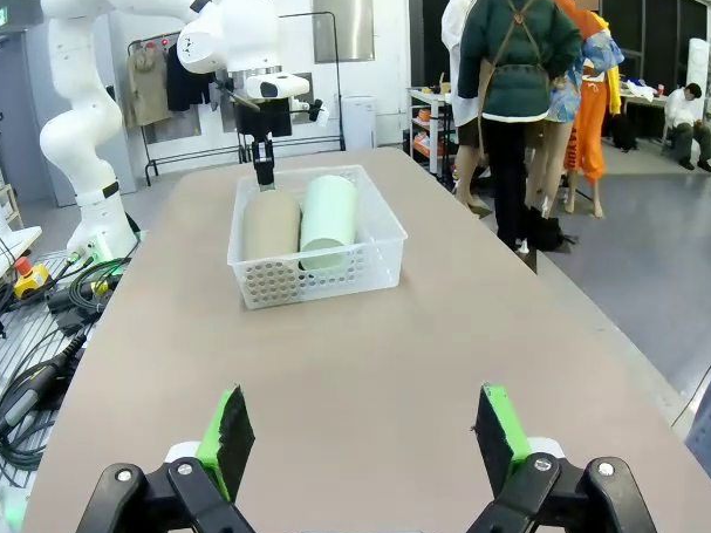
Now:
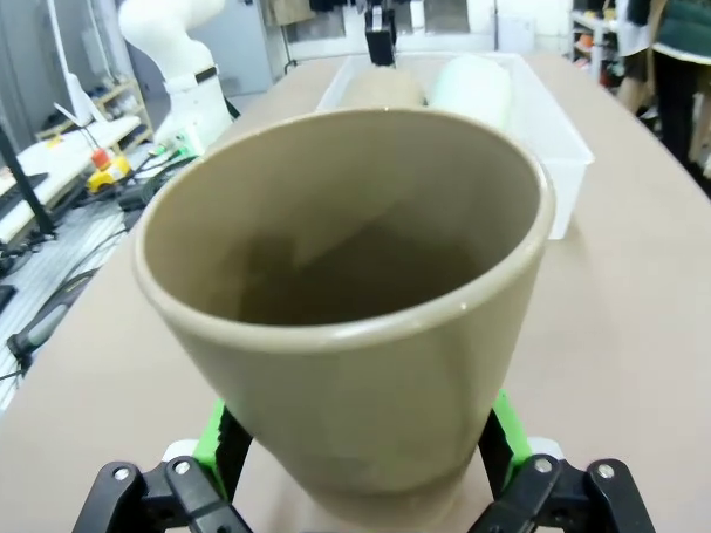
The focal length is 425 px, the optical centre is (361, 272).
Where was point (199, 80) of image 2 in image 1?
[106, 194]
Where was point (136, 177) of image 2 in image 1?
[59, 282]
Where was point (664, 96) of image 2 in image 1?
[495, 158]
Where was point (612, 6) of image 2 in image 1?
[446, 80]
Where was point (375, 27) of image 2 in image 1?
[261, 157]
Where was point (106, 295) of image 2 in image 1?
[101, 365]
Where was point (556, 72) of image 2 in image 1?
[391, 168]
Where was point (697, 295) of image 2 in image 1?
[490, 302]
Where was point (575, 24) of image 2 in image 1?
[413, 99]
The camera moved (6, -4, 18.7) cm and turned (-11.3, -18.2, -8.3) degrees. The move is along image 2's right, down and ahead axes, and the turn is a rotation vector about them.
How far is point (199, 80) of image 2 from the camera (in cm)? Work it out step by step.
In image 1: (106, 194)
Lens distortion: too large to triangulate
Depth by eye ≈ 73.2 cm
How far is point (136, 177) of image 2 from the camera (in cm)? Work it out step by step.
In image 1: (59, 282)
Lens distortion: too large to triangulate
Depth by eye ≈ 75.6 cm
